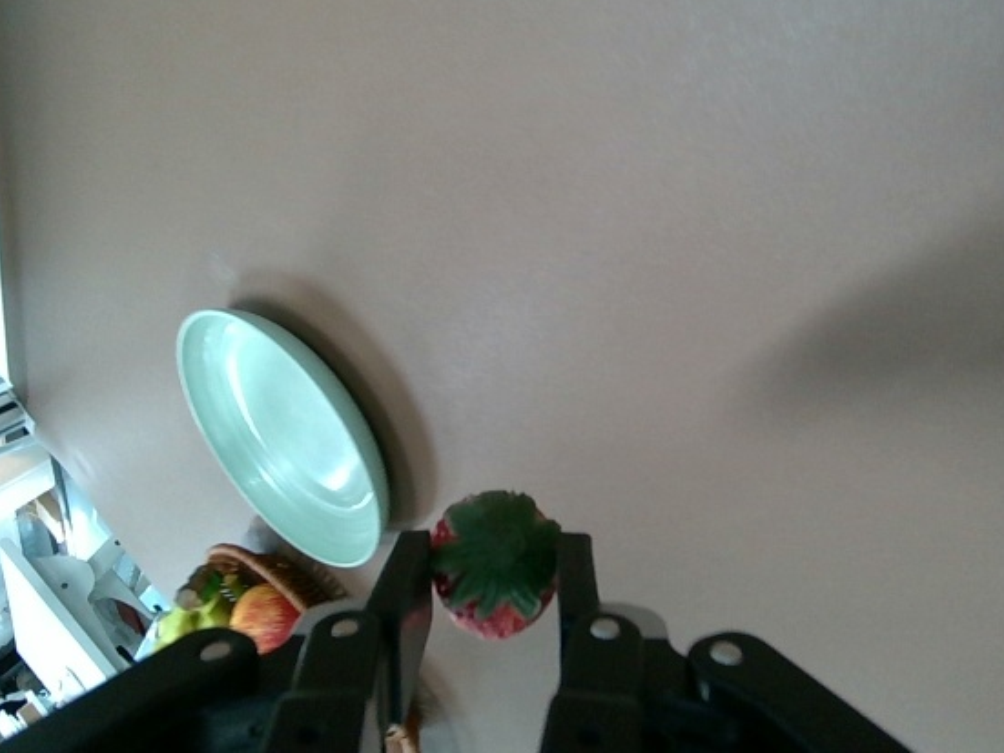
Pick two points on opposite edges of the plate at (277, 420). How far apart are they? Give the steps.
Real span ≈ 19.8 cm
Edge pixels: (205, 309), (369, 555)
Span in the image = √((369 - 205)² + (555 - 309)²) = 296 px
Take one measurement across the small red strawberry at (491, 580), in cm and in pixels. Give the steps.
Real span ≈ 3.0 cm
Edge pixels: (486, 636), (500, 491)
Span in the image = √((500 - 486)² + (636 - 491)²) = 146 px
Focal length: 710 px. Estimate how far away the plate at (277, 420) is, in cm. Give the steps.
Depth = focal length · real span / span in the image = 710 · 19.8 / 296 = 47.5 cm
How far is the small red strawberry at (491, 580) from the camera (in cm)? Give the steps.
Depth = focal length · real span / span in the image = 710 · 3.0 / 146 = 14.6 cm
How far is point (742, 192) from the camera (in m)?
0.23
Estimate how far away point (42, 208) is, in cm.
61.4
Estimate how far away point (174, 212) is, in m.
0.47
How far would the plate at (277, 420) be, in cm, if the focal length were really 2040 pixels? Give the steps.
Depth = focal length · real span / span in the image = 2040 · 19.8 / 296 = 136.5 cm
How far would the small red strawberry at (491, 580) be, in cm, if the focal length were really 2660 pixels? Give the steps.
Depth = focal length · real span / span in the image = 2660 · 3.0 / 146 = 54.7 cm
